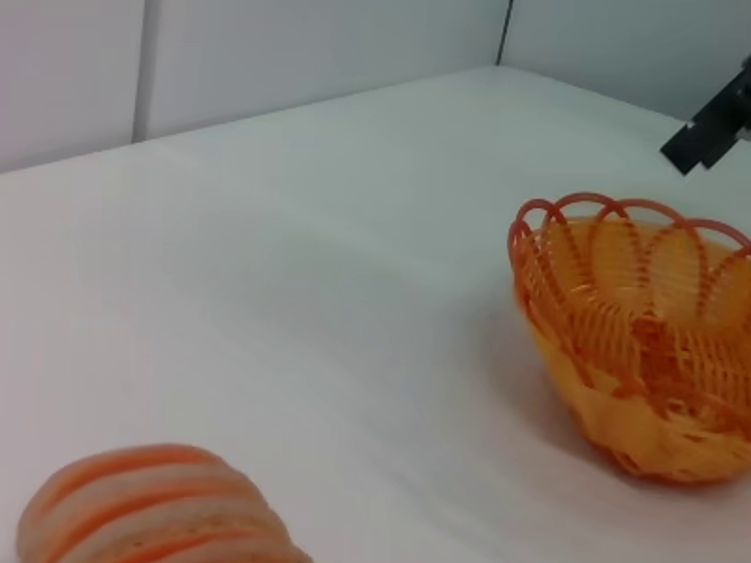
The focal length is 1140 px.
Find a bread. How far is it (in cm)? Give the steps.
Position in the image: (168, 543)
Opposite edges: (17, 531), (288, 531)
Apparent size = 288 - 17 = 271 px
True size ~ 6.3 cm
Distance from the camera = focal length * true size / apparent size = 1140 * 6.3 / 271 = 26.5 cm
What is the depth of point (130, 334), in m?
0.408
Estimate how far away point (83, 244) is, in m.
0.466
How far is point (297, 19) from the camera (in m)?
0.675
